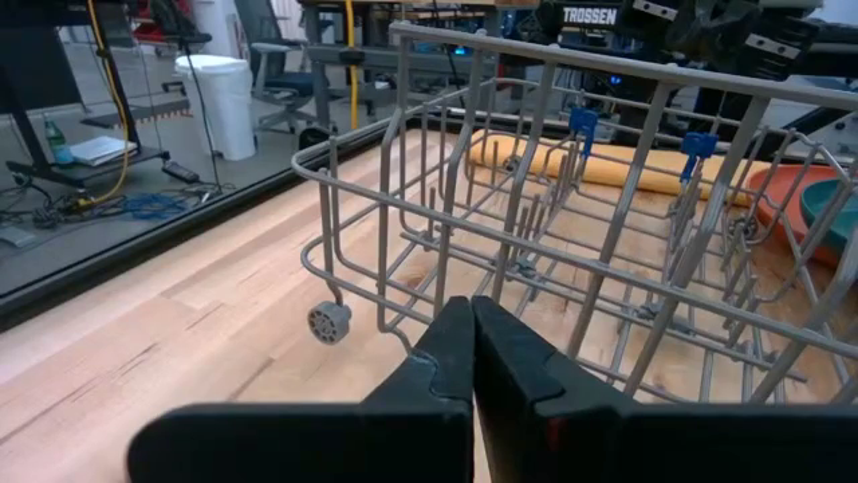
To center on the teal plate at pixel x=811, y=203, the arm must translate right.
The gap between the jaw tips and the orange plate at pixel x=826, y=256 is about 40.0cm.
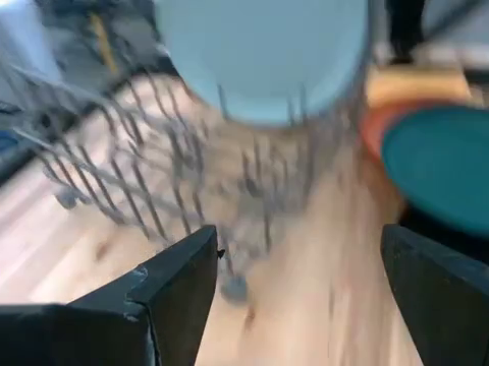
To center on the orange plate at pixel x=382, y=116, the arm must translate right.
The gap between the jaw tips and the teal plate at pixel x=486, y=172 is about 34.2cm.
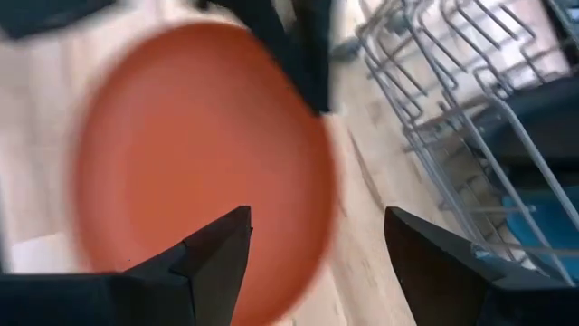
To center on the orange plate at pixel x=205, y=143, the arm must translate left.
